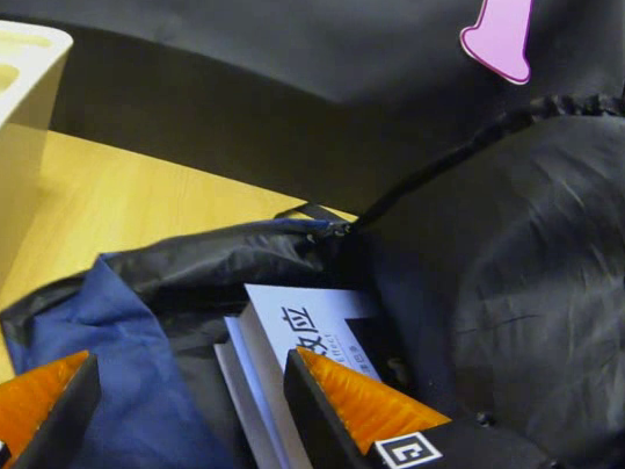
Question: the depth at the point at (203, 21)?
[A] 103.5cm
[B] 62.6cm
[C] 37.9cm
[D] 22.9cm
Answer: [C]

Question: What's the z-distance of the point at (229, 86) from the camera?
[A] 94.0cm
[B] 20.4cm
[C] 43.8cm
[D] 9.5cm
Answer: [C]

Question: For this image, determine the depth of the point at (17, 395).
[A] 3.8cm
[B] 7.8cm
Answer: [B]

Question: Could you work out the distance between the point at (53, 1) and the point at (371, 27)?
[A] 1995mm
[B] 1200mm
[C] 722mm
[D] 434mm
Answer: [D]

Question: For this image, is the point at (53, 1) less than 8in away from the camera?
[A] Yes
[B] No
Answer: [B]

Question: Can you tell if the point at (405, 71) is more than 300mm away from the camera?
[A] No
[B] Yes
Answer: [B]

